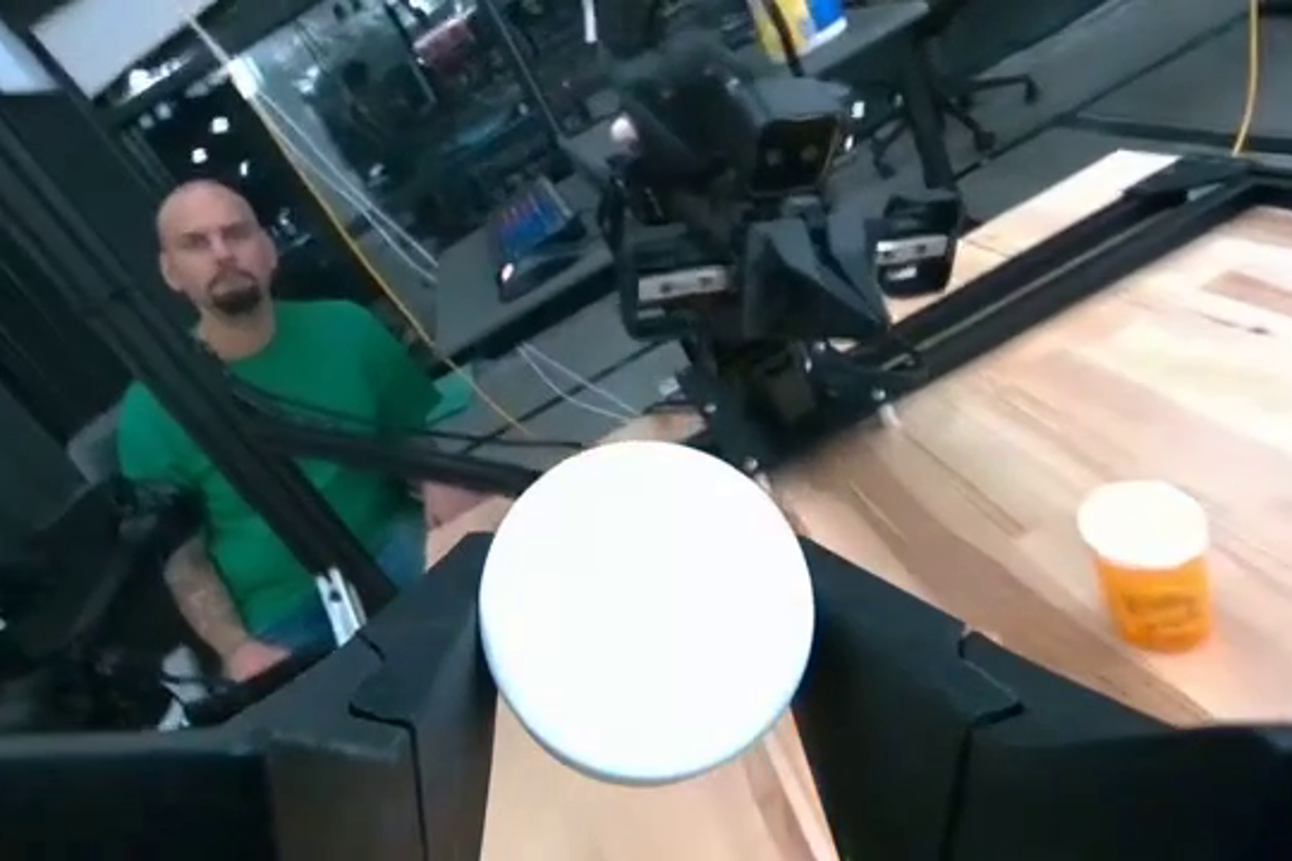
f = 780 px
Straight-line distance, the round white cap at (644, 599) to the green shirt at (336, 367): 133.9 cm.
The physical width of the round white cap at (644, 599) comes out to 3.5 cm.
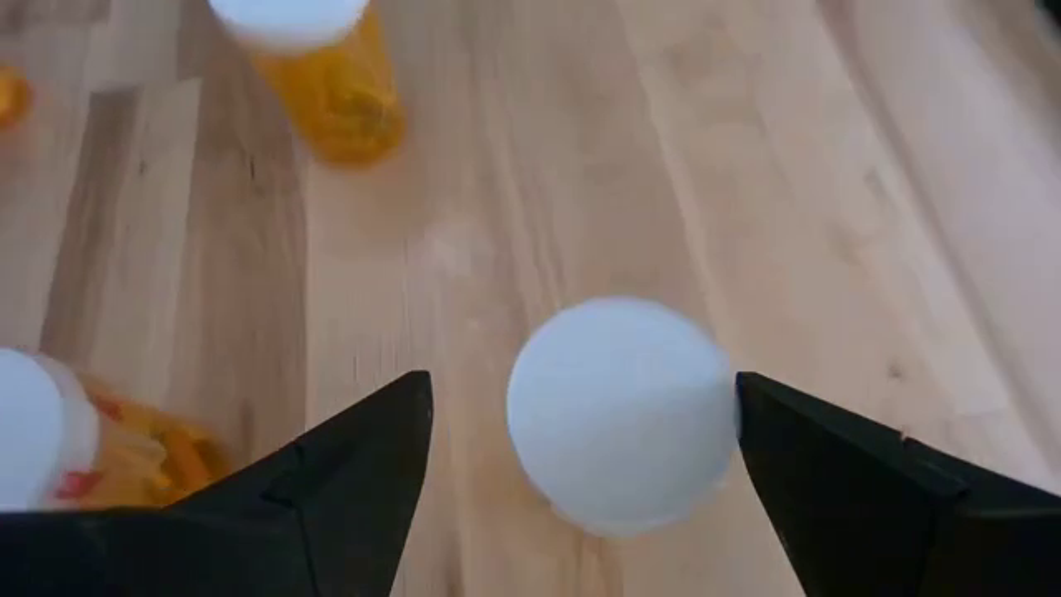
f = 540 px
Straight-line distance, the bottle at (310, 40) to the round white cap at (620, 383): 12.6 cm.
